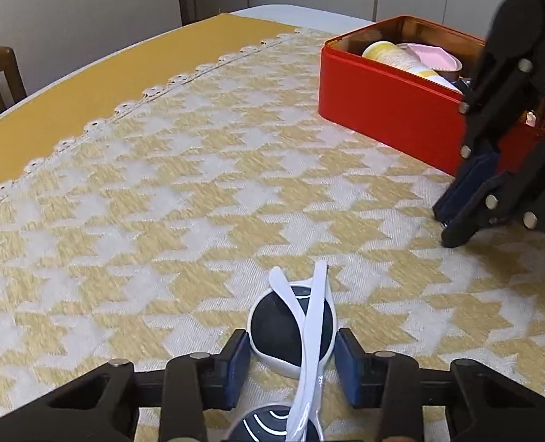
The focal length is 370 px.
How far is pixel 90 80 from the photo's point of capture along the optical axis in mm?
390

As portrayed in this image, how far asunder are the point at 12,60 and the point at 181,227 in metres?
0.83

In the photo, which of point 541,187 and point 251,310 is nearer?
point 541,187

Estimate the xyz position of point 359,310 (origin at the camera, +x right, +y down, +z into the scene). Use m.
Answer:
(0.043, 0.044, 0.176)

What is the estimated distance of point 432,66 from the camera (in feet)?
1.04

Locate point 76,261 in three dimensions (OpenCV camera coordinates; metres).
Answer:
(-0.121, 0.022, 0.203)

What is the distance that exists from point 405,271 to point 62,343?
0.19 metres

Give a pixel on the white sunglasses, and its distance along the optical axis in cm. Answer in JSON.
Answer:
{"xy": [296, 331], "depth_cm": 15.7}

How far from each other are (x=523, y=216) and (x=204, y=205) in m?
0.18

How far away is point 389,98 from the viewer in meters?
0.25

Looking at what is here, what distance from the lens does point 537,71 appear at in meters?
0.12

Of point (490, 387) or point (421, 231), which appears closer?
point (490, 387)

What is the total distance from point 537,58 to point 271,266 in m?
0.17

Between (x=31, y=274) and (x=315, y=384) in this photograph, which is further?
(x=31, y=274)

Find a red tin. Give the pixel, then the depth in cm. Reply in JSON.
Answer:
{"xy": [390, 119], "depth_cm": 25.7}

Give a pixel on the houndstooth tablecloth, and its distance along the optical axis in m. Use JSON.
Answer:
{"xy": [148, 228], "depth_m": 0.219}

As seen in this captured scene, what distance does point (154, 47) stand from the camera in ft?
1.48

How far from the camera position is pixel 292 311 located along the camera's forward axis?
0.527 feet

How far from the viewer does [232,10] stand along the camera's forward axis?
2511mm

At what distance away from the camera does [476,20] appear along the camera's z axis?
4.885 ft
